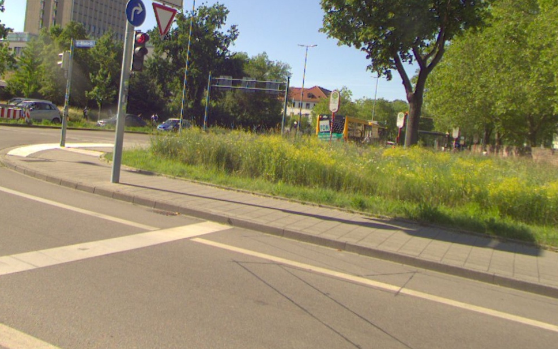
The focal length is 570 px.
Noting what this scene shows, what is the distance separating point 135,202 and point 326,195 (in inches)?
166

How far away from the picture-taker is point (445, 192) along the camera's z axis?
1327 centimetres

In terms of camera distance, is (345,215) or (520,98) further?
(520,98)

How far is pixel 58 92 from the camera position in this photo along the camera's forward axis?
64680 millimetres

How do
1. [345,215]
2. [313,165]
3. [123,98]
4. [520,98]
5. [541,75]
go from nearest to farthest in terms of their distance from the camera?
1. [345,215]
2. [313,165]
3. [541,75]
4. [520,98]
5. [123,98]

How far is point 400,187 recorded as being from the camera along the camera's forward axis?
1336 centimetres

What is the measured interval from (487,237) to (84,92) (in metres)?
62.4

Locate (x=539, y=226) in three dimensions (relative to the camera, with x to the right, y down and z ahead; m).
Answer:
(5.02, 0.95, 12.37)

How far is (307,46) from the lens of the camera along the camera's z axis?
245 ft

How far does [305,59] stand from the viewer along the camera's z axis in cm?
7456

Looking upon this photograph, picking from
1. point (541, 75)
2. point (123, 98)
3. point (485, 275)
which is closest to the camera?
point (485, 275)

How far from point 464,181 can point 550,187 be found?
176cm

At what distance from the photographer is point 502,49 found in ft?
139

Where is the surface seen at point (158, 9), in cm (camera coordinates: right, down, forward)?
(-260, -344, 1192)

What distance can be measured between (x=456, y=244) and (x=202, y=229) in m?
4.27

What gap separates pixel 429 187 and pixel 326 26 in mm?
15157

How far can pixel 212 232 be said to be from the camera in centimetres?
882

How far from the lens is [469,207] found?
12.5 meters

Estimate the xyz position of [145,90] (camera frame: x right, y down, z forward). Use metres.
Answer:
(-18.63, -11.29, 77.11)

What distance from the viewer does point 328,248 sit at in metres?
9.07

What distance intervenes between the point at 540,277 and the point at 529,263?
82 centimetres

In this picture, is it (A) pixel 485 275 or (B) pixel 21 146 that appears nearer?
(A) pixel 485 275

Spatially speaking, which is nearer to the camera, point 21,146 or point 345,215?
point 345,215
